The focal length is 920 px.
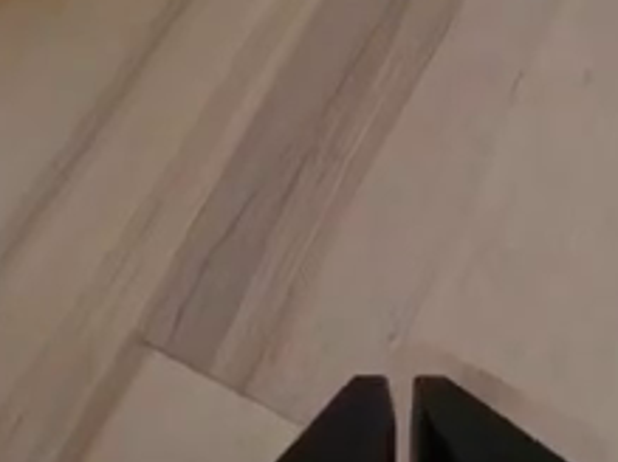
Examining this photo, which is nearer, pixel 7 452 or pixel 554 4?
pixel 7 452

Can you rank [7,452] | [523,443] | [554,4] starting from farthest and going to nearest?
[554,4], [7,452], [523,443]

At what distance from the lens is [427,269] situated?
17.9 centimetres

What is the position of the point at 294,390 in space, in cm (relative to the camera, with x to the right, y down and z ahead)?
(-0.3, 3.0, 16.8)

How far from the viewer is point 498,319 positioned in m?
0.18

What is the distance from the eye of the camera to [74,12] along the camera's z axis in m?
0.18

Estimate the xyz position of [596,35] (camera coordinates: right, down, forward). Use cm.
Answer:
(6.3, -4.3, 20.1)

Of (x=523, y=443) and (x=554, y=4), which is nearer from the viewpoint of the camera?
(x=523, y=443)

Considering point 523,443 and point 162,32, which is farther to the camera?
point 162,32

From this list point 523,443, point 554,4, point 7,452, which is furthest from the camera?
point 554,4

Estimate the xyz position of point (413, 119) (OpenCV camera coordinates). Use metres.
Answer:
(0.022, -0.023, 0.188)

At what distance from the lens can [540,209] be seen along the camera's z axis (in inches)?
7.35

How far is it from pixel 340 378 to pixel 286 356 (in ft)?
0.04

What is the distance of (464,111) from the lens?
0.19m

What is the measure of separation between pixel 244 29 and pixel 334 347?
68 mm

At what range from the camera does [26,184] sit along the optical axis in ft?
0.56

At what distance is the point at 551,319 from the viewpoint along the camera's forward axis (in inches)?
7.09

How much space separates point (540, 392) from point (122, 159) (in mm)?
92

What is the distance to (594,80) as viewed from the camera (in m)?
0.20

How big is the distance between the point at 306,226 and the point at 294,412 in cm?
3.6

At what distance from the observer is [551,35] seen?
20.0cm

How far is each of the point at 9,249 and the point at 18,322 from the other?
0.01 meters

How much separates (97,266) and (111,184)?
16 millimetres
